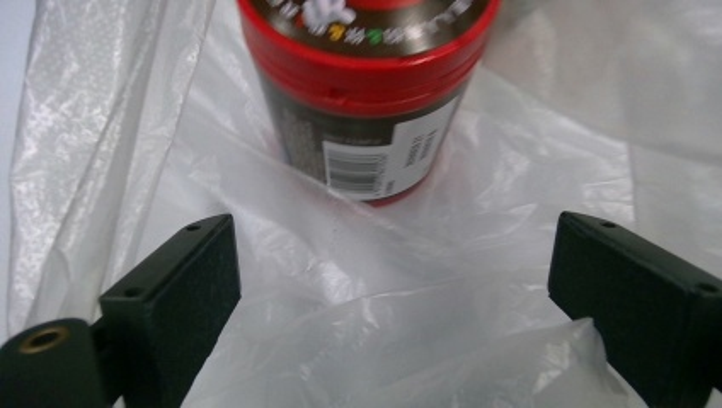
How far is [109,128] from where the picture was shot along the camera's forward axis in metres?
0.15

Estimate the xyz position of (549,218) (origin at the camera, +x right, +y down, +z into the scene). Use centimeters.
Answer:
(7.0, 0.6, 13.8)

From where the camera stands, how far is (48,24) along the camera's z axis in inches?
6.74

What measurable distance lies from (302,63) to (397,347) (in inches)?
3.60

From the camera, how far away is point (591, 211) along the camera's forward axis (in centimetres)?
14.2

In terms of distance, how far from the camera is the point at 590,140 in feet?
0.51

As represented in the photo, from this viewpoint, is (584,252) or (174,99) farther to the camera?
(174,99)

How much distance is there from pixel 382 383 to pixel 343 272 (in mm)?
38

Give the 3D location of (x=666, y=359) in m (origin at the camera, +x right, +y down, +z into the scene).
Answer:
(0.053, 0.027, 0.063)

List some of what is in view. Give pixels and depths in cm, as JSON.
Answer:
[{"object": "jar", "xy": [366, 94], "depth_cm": 8.2}]

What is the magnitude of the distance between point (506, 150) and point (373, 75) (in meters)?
0.09

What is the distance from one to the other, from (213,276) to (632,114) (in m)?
0.18

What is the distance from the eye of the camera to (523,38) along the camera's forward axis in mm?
176

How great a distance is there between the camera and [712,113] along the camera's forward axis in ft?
0.55

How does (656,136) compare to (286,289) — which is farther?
(656,136)

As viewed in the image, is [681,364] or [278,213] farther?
[278,213]

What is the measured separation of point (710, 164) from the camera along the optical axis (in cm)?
15.6

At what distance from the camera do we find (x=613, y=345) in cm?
7.4
